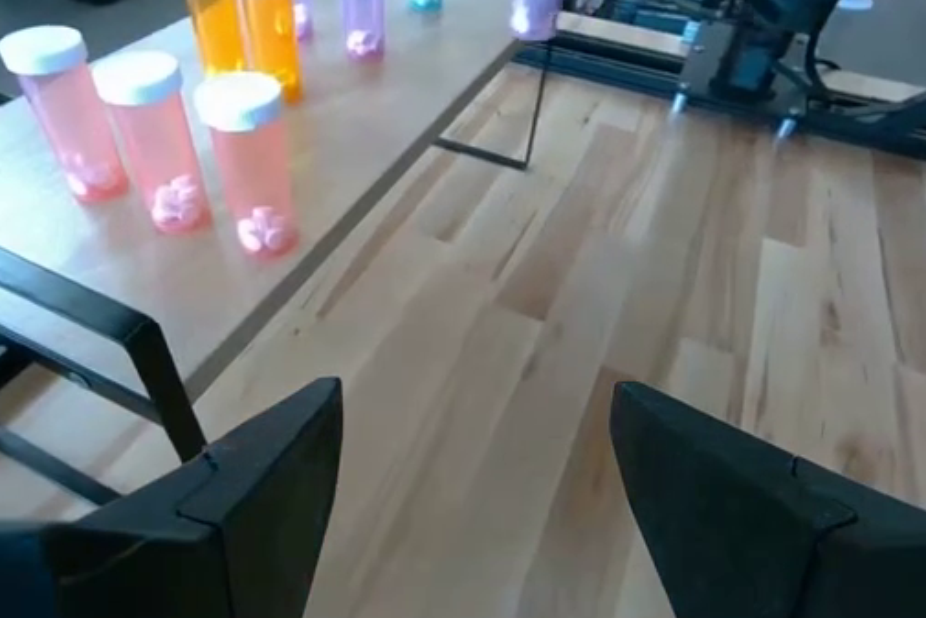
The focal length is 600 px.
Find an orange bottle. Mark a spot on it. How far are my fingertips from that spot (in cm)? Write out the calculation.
Where the fingertips would meet: pixel (489, 409), depth ≈ 11.0 cm
Orange bottle: pixel (281, 50), depth ≈ 28.7 cm
Ahead = object depth - fingertip depth = 28.7 - 11.0 = 17.7 cm
Right of the fingertips ≈ -8.4 cm
Down from the fingertips ≈ -14.3 cm
Straight-line distance = sqrt(ahead^2 + right^2 + down^2) = sqrt(17.7^2 + (-8.4)^2 + (-14.3)^2) = 24.3 cm
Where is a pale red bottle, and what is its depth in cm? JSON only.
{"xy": [237, 98], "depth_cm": 18.5}
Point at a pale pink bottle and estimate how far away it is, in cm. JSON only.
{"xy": [41, 52], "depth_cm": 20.2}
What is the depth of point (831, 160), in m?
0.56
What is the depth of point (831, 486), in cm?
6.8
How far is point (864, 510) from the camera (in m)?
0.06
